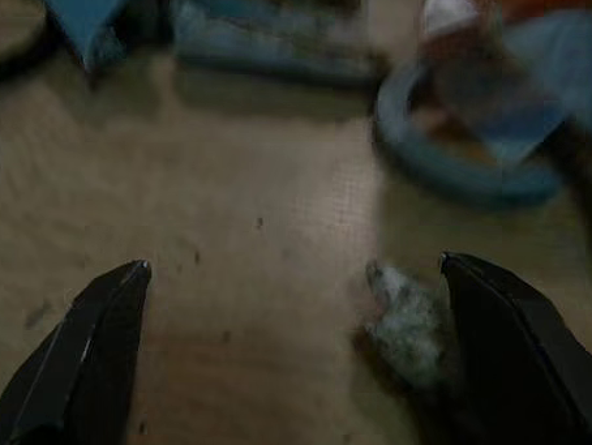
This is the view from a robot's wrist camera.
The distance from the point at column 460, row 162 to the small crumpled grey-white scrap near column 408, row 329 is 5 cm.
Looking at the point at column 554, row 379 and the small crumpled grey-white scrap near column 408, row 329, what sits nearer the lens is the point at column 554, row 379.
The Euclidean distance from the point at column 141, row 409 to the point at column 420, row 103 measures 11 cm.
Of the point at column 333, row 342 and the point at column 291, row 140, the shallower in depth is the point at column 333, row 342.
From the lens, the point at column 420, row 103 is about 15 cm away.
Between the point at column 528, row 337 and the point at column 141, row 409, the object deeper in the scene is the point at column 141, row 409.
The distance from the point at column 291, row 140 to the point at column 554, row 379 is 10 cm.
